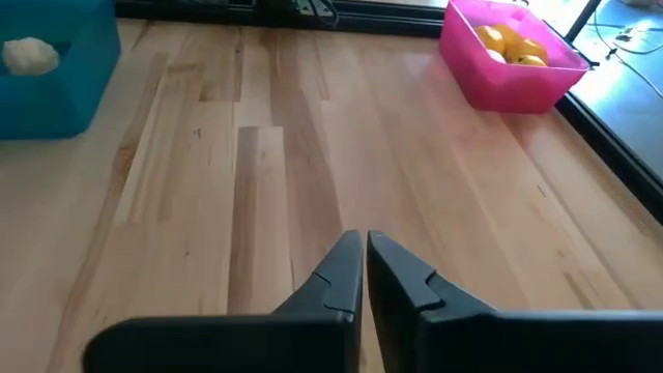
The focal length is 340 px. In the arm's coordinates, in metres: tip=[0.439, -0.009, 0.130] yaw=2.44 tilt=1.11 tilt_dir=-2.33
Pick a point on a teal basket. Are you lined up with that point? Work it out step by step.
Teal basket: pixel (49, 102)
Going straight down, the gripper lands at: (327, 364)
Error right in the image ≈ -0.232 m
Error up in the image ≈ 0.168 m
Image right, in the arm's axes = (cos(yaw), sin(yaw)) = (cos(2.44), sin(2.44)) = (-0.764, 0.645)
Image up, in the arm's axes = (-sin(yaw), cos(yaw)) = (-0.645, -0.764)
Move = error right × image right + error up × image up = -0.232 × (-0.764, 0.645) + 0.168 × (-0.645, -0.764) = (0.069, -0.278) m
Goal = tip + move = (0.439, -0.009) + (0.069, -0.278) = (0.508, -0.287) m
Distance to move = √(0.069² + (-0.278)²) = 0.286 m
Lined up (within 0.02 m)? 0.286 ≥ 0.02, so no
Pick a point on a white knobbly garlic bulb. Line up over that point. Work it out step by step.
White knobbly garlic bulb: pixel (31, 57)
Going straight down, the gripper lands at: (327, 364)
Error right in the image ≈ -0.286 m
Error up in the image ≈ 0.235 m
Image right, in the arm's axes = (cos(yaw), sin(yaw)) = (cos(2.44), sin(2.44)) = (-0.764, 0.645)
Image up, in the arm's axes = (-sin(yaw), cos(yaw)) = (-0.645, -0.764)
Move = error right × image right + error up × image up = -0.286 × (-0.764, 0.645) + 0.235 × (-0.645, -0.764) = (0.067, -0.364) m
Goal = tip + move = (0.439, -0.009) + (0.067, -0.364) = (0.506, -0.373) m
Distance to move = √(0.067² + (-0.364)²) = 0.370 m
Lined up already (within 0.02 m)? 0.370 ≥ 0.02, so no
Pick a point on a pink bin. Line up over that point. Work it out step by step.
Pink bin: pixel (502, 87)
Going straight down, the gripper lands at: (327, 364)
Error right in the image ≈ 0.192 m
Error up in the image ≈ 0.289 m
Image right, in the arm's axes = (cos(yaw), sin(yaw)) = (cos(2.44), sin(2.44)) = (-0.764, 0.645)
Image up, in the arm's axes = (-sin(yaw), cos(yaw)) = (-0.645, -0.764)
Move = error right × image right + error up × image up = 0.192 × (-0.764, 0.645) + 0.289 × (-0.645, -0.764) = (-0.333, -0.097) m
Goal = tip + move = (0.439, -0.009) + (-0.333, -0.097) = (0.106, -0.106) m
Distance to move = √((-0.333)² + (-0.097)²) = 0.347 m
Lined up already (within 0.02 m)? 0.347 ≥ 0.02, so no
